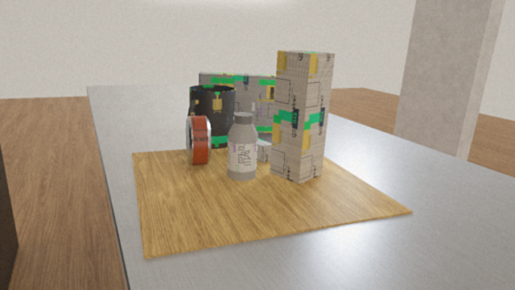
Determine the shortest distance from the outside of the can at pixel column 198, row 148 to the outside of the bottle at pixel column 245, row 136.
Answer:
Approx. 2.9 cm
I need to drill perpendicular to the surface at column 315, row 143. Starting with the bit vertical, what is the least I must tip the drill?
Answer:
Approx. 90 degrees
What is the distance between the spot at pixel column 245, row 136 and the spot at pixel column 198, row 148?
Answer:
Approx. 8.4 cm
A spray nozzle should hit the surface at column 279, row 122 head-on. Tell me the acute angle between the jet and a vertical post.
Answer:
Approx. 90 degrees
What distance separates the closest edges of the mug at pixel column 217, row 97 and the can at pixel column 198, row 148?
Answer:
Approx. 1.9 cm
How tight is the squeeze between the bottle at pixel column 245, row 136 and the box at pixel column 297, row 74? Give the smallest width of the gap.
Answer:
Approx. 2.6 cm
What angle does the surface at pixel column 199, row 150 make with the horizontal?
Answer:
Approx. 85 degrees
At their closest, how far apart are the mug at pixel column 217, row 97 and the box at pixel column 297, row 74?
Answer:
Approx. 14.7 cm
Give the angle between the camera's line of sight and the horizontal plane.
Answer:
Approx. 18 degrees
